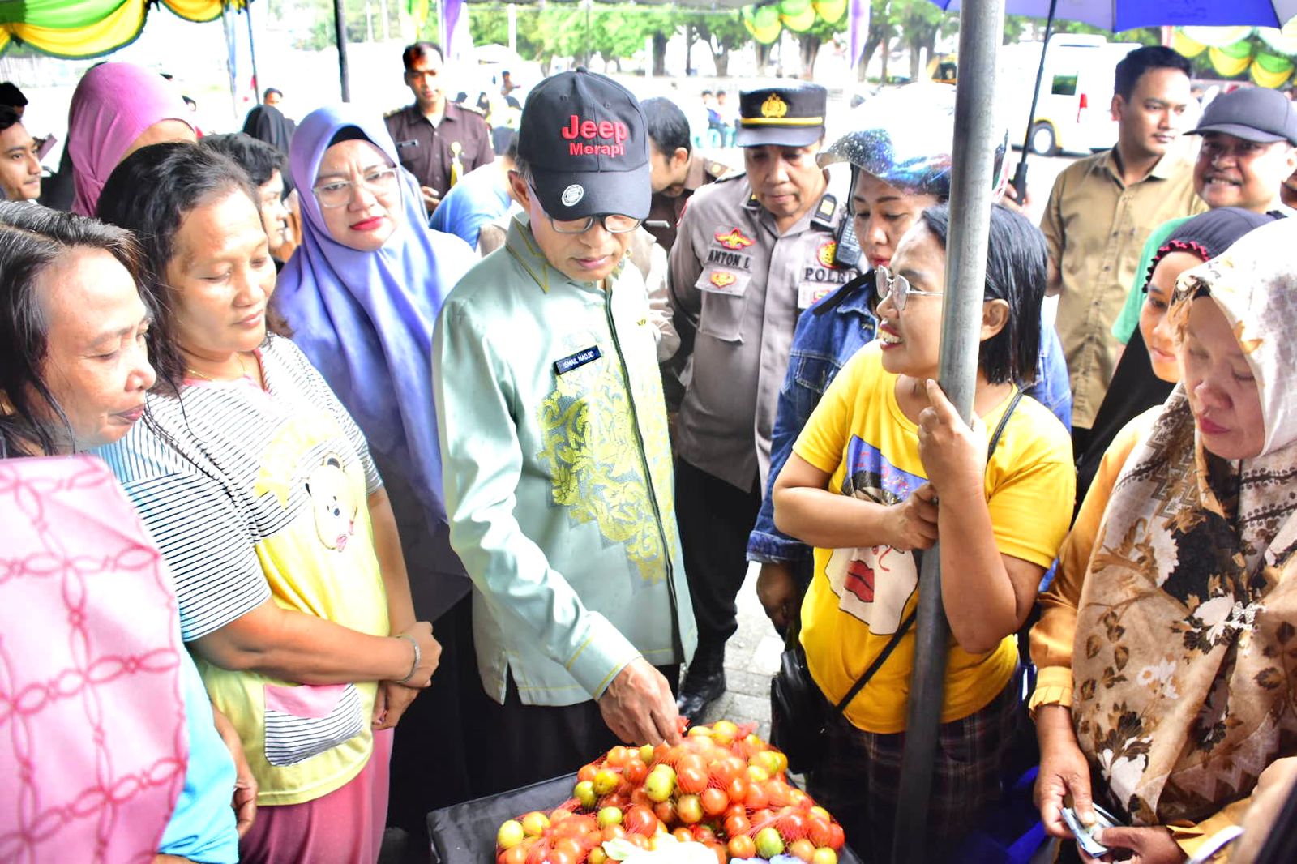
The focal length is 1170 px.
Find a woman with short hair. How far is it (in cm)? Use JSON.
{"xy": [265, 518], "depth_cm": 151.8}
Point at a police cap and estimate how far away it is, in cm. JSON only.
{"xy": [781, 116], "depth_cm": 254.9}
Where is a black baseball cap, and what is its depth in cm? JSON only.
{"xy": [585, 147], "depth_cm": 169.9}
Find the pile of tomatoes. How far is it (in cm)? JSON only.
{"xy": [680, 806], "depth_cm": 145.8}
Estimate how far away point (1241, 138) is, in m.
2.64
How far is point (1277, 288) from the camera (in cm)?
120.3
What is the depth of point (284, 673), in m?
1.54
